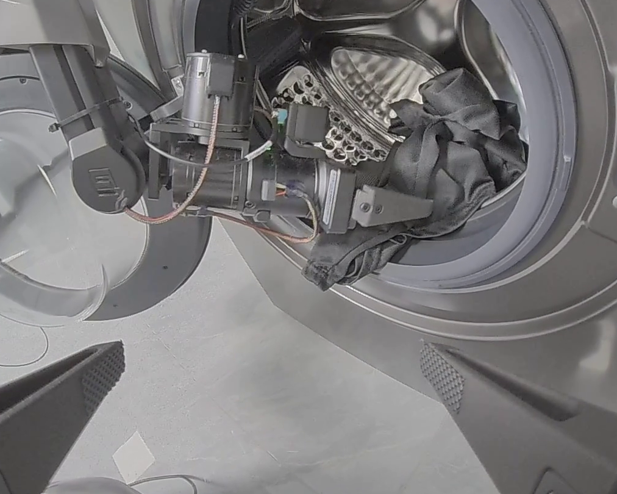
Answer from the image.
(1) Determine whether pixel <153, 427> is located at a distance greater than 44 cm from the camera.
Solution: yes
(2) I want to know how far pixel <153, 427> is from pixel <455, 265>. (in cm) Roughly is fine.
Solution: 66 cm
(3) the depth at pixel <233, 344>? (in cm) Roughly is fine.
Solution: 69 cm
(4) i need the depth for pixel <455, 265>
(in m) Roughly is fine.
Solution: 0.25 m
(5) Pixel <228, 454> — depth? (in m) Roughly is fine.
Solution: 0.52 m
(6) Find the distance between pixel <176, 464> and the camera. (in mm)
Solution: 523 mm
